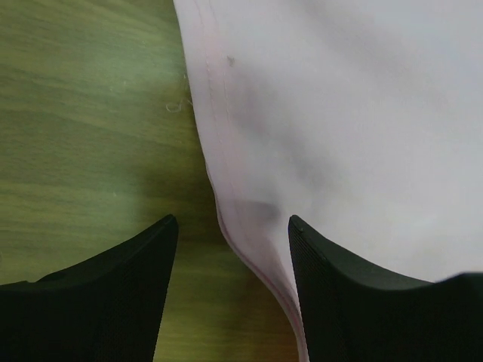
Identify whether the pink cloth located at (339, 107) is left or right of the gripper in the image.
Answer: right
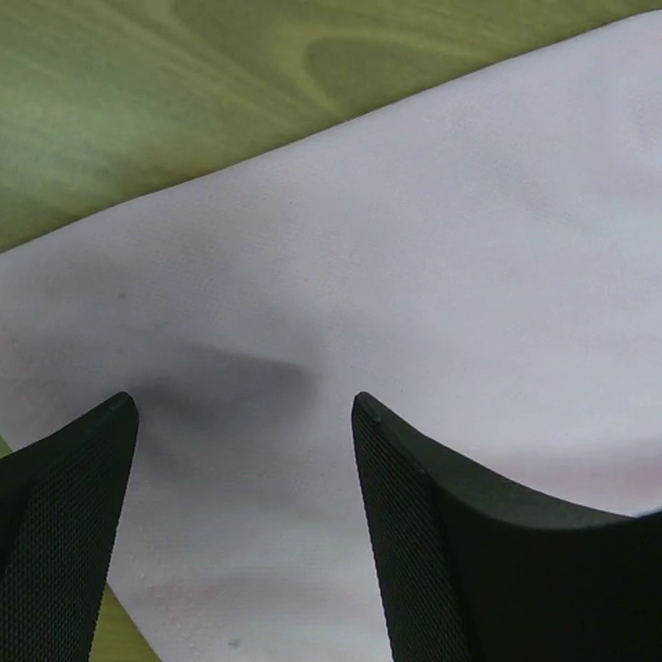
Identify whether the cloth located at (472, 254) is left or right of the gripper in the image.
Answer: right
